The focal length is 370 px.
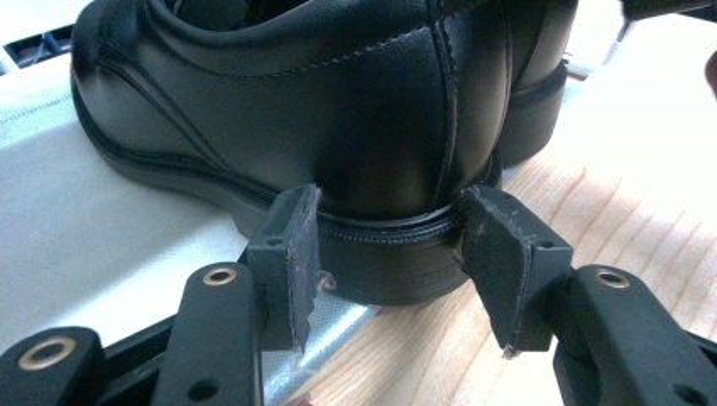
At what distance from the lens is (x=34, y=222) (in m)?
0.171

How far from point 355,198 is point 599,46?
10.23 inches

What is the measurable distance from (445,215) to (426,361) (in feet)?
0.185

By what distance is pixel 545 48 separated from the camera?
13.8cm

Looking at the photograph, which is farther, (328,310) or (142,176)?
(142,176)

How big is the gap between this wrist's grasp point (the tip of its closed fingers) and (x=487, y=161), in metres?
0.034

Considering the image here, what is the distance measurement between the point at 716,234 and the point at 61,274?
0.906 ft

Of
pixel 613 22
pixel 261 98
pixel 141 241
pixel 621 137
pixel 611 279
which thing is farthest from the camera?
pixel 613 22

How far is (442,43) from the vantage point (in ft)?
0.259

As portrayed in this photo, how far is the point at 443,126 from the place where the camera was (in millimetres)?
88

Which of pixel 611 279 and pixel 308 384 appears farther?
pixel 308 384

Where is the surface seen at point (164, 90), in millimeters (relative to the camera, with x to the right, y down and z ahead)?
(-67, -39, 127)

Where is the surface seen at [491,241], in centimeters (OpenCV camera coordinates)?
(3.1, 0.9, 8.6)

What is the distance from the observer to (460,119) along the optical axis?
0.295 ft

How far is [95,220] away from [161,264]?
0.154 ft

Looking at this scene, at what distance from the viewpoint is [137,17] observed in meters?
0.116

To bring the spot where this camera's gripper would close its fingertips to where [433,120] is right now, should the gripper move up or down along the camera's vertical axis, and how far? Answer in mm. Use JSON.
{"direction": "up", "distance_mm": 22}

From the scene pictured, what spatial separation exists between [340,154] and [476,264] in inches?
1.76

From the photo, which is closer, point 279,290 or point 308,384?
point 279,290

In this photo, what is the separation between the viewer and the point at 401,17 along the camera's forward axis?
78mm

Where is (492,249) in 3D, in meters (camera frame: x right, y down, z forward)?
(0.031, 0.011, 0.085)

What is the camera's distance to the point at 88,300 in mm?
143

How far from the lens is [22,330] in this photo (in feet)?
0.447

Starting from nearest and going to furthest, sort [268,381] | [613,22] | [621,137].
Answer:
[268,381]
[621,137]
[613,22]

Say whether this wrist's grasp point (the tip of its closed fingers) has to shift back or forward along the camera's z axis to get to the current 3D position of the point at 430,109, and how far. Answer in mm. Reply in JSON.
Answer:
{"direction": "back", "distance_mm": 26}

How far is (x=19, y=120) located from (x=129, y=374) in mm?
248

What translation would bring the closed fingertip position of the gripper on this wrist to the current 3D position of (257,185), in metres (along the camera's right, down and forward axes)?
(-0.045, -0.008, 0.016)
